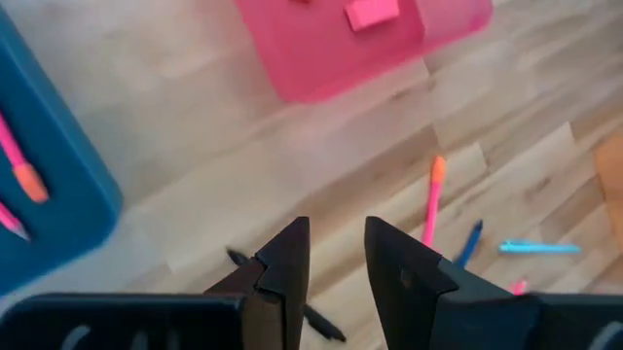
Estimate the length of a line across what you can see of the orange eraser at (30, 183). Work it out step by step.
Physical size ≈ 2.7 cm
Opposite edges: (20, 165), (41, 202)
Size in the image = sqrt((41 - 20)^2 + (202 - 165)^2) = 43 px
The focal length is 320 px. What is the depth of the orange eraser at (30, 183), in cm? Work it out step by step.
Distance = focal length * physical size / size in the image = 320 * 2.7 / 43 = 20.1 cm
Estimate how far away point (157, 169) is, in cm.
24.1
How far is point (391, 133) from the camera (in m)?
0.31
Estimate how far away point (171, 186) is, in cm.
24.5
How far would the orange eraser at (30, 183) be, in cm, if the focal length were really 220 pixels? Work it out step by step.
Distance = focal length * physical size / size in the image = 220 * 2.7 / 43 = 13.8 cm
